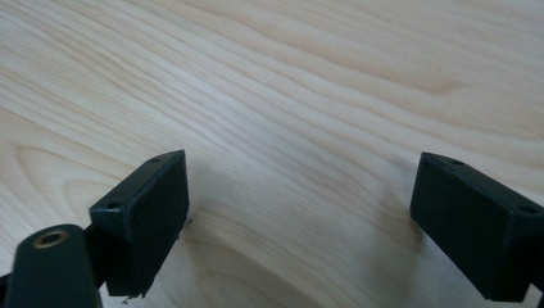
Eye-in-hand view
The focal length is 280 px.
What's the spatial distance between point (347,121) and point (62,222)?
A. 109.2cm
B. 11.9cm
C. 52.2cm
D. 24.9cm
B.

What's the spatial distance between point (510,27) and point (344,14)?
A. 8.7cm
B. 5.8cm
A.

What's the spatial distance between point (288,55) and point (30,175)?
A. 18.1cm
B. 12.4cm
B.

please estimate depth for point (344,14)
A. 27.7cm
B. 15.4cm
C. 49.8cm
B.

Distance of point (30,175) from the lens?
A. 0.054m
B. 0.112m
B.

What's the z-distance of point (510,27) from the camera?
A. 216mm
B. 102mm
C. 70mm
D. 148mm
D.

